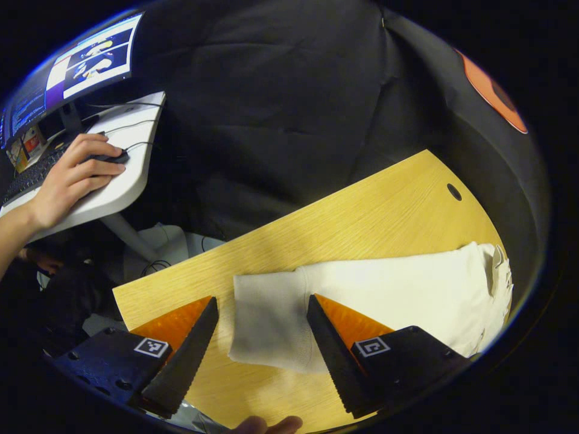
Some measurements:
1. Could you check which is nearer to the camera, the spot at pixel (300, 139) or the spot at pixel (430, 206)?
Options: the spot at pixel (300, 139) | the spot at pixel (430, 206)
the spot at pixel (430, 206)
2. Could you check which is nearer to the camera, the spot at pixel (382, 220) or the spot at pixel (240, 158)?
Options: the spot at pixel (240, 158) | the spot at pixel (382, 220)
the spot at pixel (382, 220)
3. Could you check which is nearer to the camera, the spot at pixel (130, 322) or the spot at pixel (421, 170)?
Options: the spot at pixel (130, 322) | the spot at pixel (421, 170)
the spot at pixel (130, 322)
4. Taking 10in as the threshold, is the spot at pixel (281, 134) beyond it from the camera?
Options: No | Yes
Yes
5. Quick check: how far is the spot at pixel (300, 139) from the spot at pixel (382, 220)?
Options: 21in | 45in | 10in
21in
